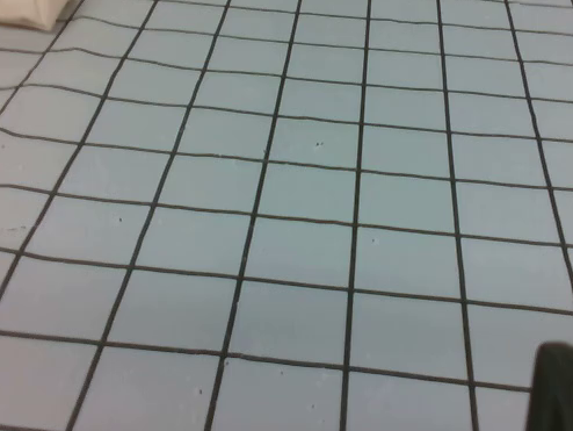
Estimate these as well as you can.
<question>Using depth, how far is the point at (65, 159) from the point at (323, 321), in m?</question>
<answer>The distance is about 0.164 m.</answer>
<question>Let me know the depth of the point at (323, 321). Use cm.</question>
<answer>About 31.6 cm from the camera.</answer>
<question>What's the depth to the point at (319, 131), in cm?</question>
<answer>Close to 40.7 cm.</answer>
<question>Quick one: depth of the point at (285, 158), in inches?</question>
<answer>Close to 15.3 in.</answer>
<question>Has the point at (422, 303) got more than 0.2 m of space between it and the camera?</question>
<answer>Yes</answer>
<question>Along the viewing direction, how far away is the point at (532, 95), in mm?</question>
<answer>About 450 mm from the camera.</answer>
